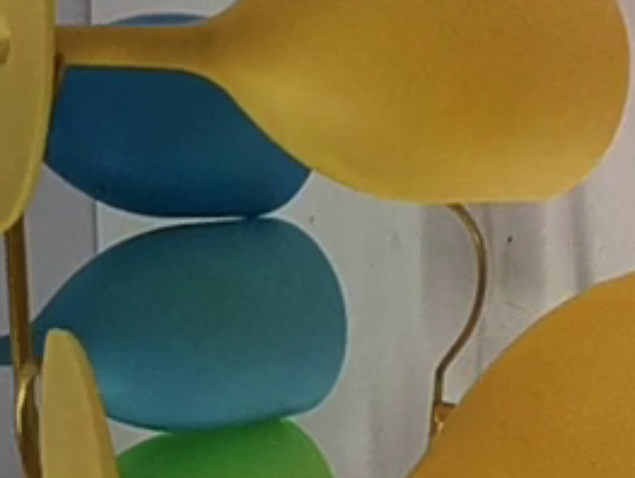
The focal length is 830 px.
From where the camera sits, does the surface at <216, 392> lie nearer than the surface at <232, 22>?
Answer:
No.
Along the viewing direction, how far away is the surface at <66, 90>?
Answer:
Approx. 264 mm.
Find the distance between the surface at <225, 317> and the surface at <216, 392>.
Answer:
Approx. 27 mm.
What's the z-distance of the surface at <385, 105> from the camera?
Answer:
Approx. 189 mm.
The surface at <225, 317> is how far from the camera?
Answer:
Approx. 289 mm.
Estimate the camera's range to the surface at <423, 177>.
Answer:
Approx. 205 mm.
